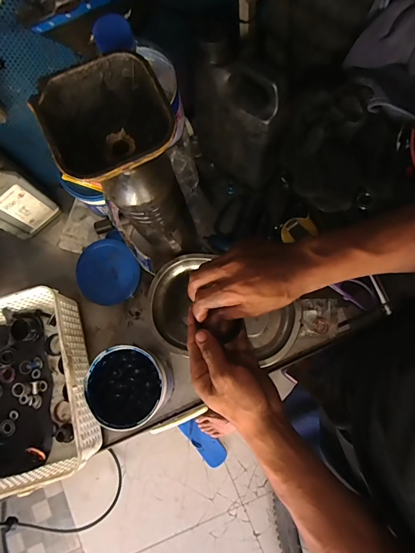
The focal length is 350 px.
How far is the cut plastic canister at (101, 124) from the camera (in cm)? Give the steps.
Endpoints: (46, 141), (162, 89)
Physical span: about 10.3 cm
Span in pixels = sqrt((162 - 46)^2 + (141 - 89)^2) = 127 px
Distance from the camera = focal length * physical span / span in pixels = 350 * 10.3 / 127 = 28.4 cm
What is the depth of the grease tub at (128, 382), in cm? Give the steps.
Endpoints: (84, 388), (173, 388)
Physical span: about 12.4 cm
Span in pixels = 173 - 84 = 89 px
Distance from the camera = focal length * physical span / span in pixels = 350 * 12.4 / 89 = 48.8 cm
